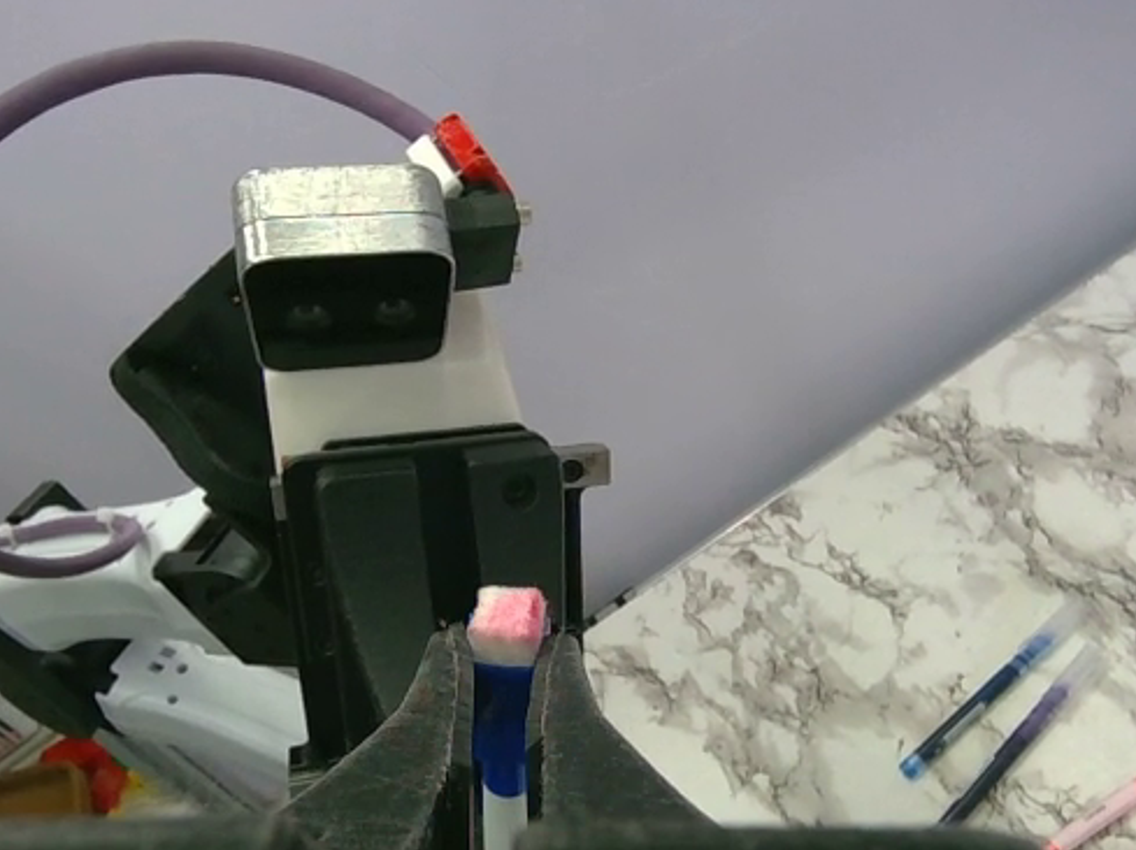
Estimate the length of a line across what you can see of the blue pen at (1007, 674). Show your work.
True size ≈ 14.1 cm
Endpoints: (903, 773), (1079, 608)
Apparent size = √((1079 − 903)² + (773 − 608)²) = 241 px
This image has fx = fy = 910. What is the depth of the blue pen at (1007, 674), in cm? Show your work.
Distance from the camera = focal length × true size ÷ apparent size = 910 × 14.1 ÷ 241 = 53.2 cm
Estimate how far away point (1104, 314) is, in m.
0.689
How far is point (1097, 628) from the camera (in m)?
0.504
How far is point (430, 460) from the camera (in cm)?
20.0
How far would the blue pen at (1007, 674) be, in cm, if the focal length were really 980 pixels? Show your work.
Distance from the camera = focal length × true size ÷ apparent size = 980 × 14.1 ÷ 241 = 57.3 cm
